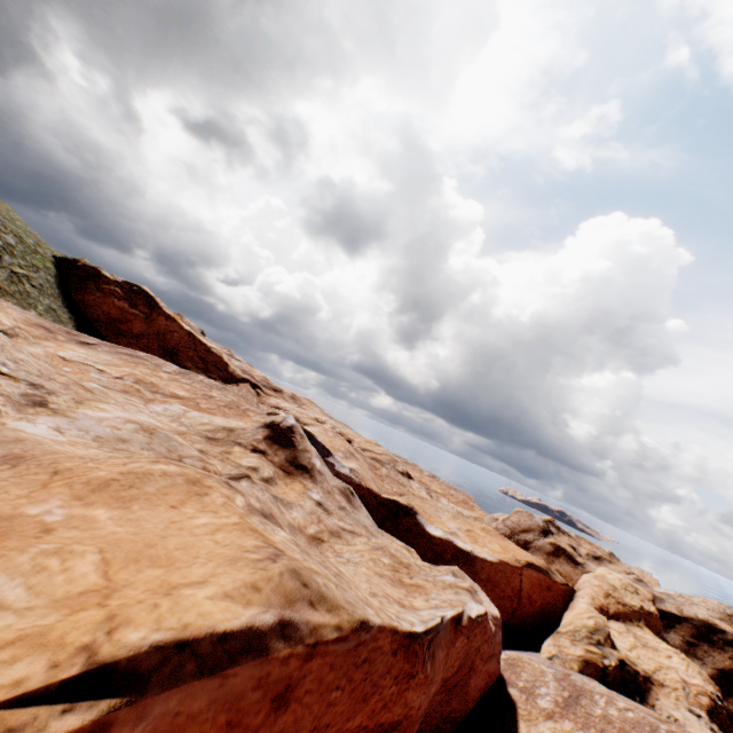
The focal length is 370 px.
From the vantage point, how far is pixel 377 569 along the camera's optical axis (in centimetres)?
1436

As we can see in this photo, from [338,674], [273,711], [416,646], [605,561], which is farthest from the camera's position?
[605,561]

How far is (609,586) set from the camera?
30906 millimetres

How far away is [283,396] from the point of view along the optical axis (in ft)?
193

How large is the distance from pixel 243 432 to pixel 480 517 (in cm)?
4325

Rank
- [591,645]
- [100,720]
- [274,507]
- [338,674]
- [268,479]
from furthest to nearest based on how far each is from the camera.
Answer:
[591,645]
[268,479]
[274,507]
[338,674]
[100,720]

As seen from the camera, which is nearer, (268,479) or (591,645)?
(268,479)

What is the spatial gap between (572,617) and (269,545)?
96.8ft

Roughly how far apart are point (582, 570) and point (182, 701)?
47789mm

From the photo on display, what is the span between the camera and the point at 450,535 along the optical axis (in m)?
30.1

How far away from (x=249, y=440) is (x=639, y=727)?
2245cm

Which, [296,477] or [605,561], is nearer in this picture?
[296,477]

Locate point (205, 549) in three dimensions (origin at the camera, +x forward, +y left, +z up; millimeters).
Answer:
(7113, 3123, -3546)

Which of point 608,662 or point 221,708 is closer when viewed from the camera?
point 221,708

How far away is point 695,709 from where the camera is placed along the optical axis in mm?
22188

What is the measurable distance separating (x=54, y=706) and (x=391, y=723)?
7.89 meters

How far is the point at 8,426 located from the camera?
1013 cm

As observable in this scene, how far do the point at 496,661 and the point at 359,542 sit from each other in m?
8.40

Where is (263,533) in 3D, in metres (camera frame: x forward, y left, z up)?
(8.72, 2.44, -3.96)

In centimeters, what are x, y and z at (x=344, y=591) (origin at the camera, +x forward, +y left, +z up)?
(764, 47, -469)

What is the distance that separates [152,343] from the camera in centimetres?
4338

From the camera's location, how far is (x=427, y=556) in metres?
28.4

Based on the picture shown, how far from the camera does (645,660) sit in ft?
81.7
